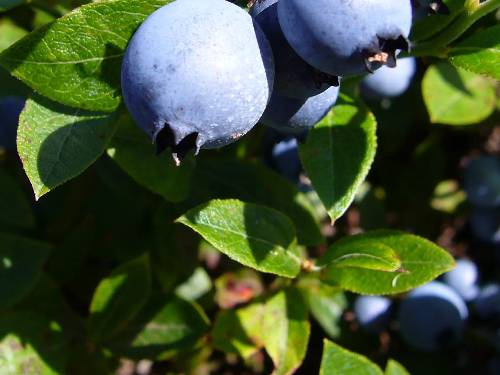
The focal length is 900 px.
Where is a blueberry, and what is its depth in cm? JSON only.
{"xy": [196, 74], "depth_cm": 7.7}
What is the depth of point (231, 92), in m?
0.08
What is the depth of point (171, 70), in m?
0.08
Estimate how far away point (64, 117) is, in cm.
9.8
